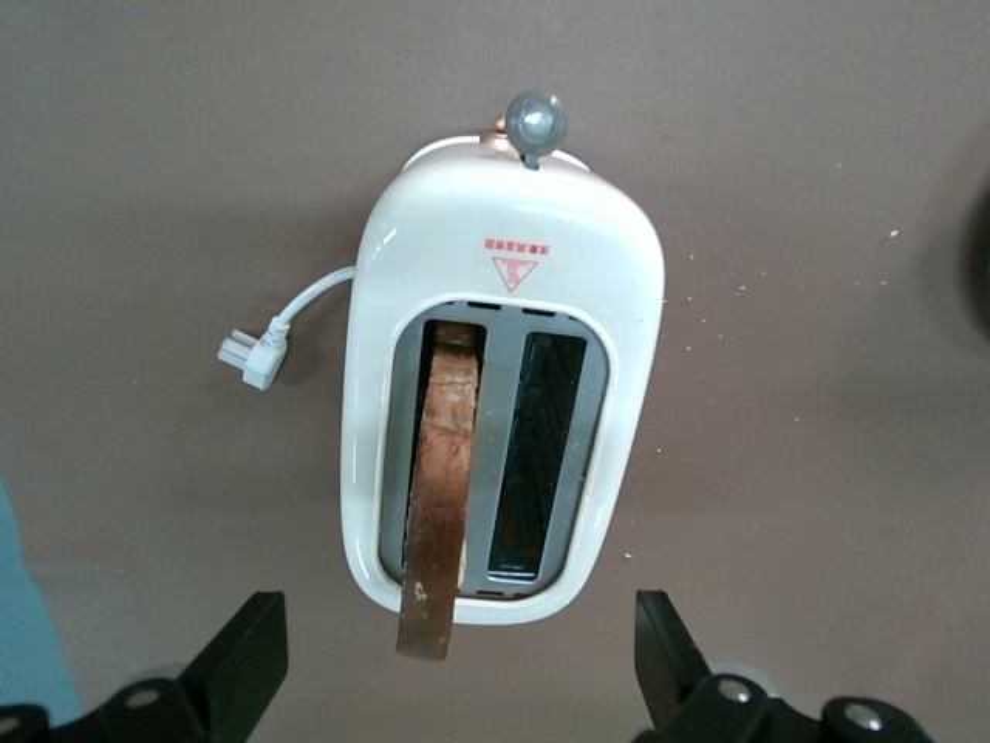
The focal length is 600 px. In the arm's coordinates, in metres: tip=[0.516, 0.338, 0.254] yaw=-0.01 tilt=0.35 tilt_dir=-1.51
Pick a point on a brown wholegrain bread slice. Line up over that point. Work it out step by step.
Brown wholegrain bread slice: pixel (441, 471)
Where the gripper would land: (465, 531)
Gap right in the image ≈ -0.007 m
Gap up in the image ≈ 0.017 m
Image right, in the arm's axes = (cos(yaw), sin(yaw)) = (cos(-0.01), sin(-0.01)) = (1.000, -0.010)
Image up, in the arm's axes = (-sin(yaw), cos(yaw)) = (0.010, 1.000)
Move = gap right × image right + gap up × image up = -0.007 × (1.000, -0.010) + 0.017 × (0.010, 1.000) = (-0.007, 0.017) m
Goal = tip + move = (0.516, 0.338) + (-0.007, 0.017) = (0.509, 0.355) m
Length of the move = √((-0.007)² + 0.017²) = 0.018 m
Lined up to begin with (within 0.02 m)? 0.018 < 0.02, so yes
